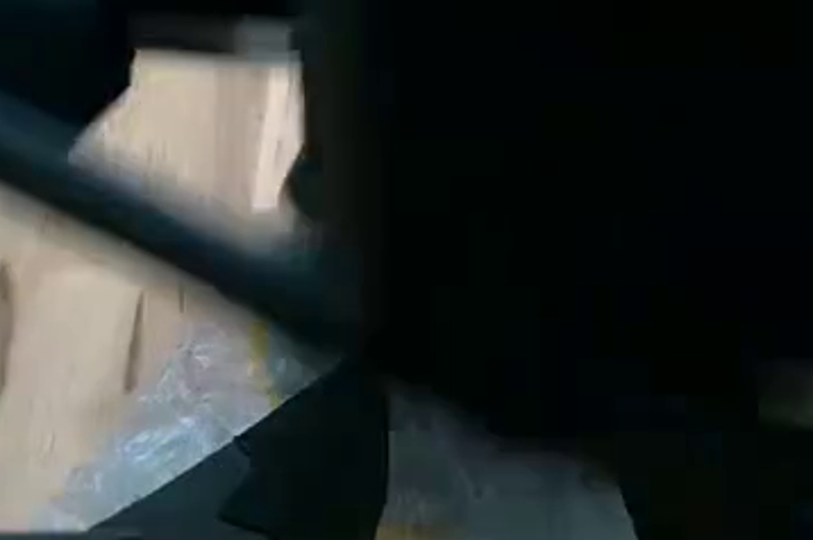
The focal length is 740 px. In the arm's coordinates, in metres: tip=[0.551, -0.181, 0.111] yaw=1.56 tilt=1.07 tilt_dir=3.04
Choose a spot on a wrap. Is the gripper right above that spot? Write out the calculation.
Wrap: at (196, 416)
Going straight down, the gripper lands at: (505, 396)
Offset right in the image ≈ -0.065 m
Offset up in the image ≈ 0.050 m, ignoring height (the point only appears below the landing spot because of the viewpoint)
Image right, in the arm's axes = (cos(yaw), sin(yaw)) = (cos(1.56), sin(1.56)) = (0.011, 1.000)
Image up, in the arm's axes = (-sin(yaw), cos(yaw)) = (-1.000, 0.011)
Move = offset right × image right + offset up × image up = -0.065 × (0.011, 1.000) + 0.050 × (-1.000, 0.011) = (-0.051, -0.064) m
Goal = tip + move = (0.551, -0.181) + (-0.051, -0.064) = (0.500, -0.245) m
Length of the move = √((-0.051)² + (-0.064)²) = 0.082 m
Lined up (within 0.02 m)? 0.082 ≥ 0.02, so no
